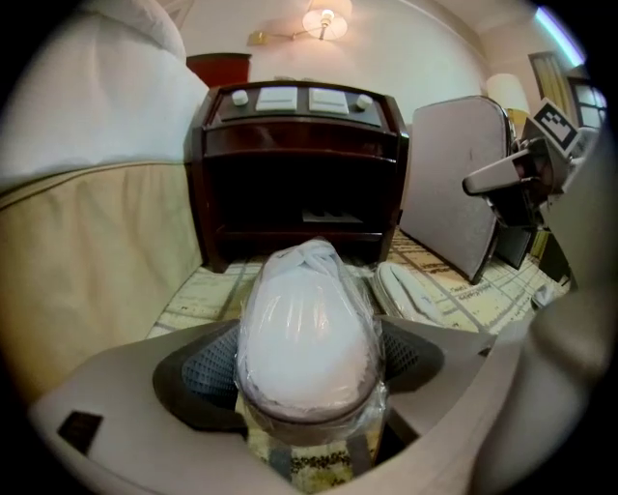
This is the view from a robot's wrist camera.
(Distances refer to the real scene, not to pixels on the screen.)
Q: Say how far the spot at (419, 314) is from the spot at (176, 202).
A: Estimated: 0.524 meters.
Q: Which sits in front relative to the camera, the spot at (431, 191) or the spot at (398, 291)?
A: The spot at (398, 291) sits closer.
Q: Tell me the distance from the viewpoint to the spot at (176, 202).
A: 0.257 meters or so.
